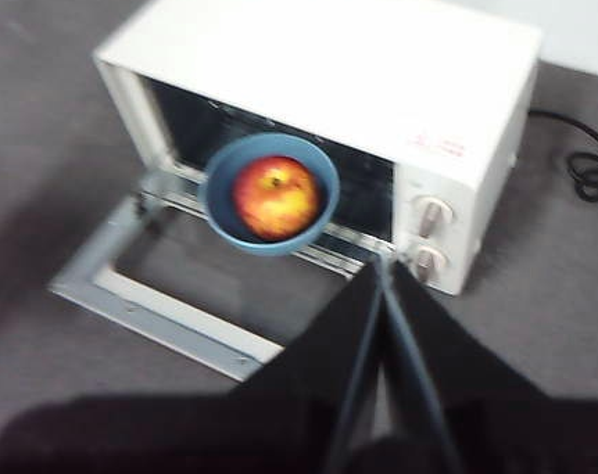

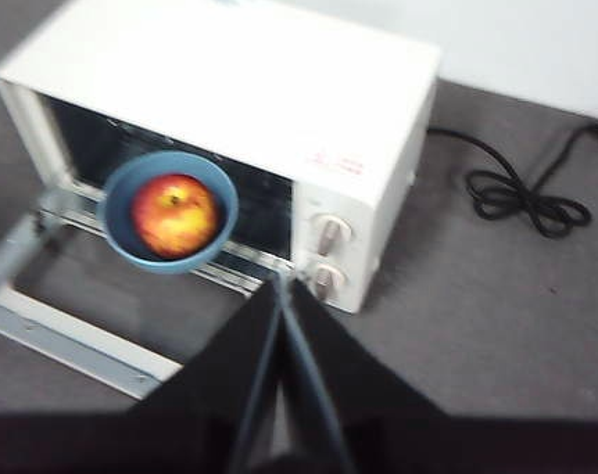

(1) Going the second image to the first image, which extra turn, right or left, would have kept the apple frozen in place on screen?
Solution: right
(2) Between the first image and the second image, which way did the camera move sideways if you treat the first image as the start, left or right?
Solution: right
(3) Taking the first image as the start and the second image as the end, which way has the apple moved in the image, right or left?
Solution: left
